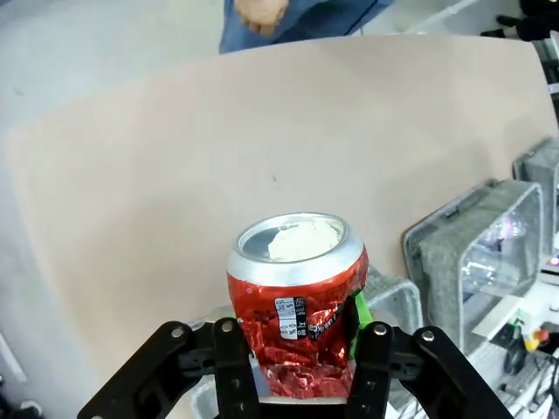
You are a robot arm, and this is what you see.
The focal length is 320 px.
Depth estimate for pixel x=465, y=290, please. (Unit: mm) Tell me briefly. The range from the camera to pixel x=465, y=290 is 513 mm.
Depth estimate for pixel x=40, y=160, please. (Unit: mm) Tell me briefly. The range from the camera to pixel x=40, y=160 is 305 mm.
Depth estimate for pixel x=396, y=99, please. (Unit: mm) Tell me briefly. The range from the camera to pixel x=396, y=99 is 447 mm.
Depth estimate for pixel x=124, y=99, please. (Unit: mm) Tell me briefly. The range from the camera to pixel x=124, y=99 is 334 mm.
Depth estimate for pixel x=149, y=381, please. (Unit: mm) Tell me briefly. The range from the camera to pixel x=149, y=381 is 85 mm.
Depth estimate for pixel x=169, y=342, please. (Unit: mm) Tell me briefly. The range from the camera to pixel x=169, y=342 is 99 mm.
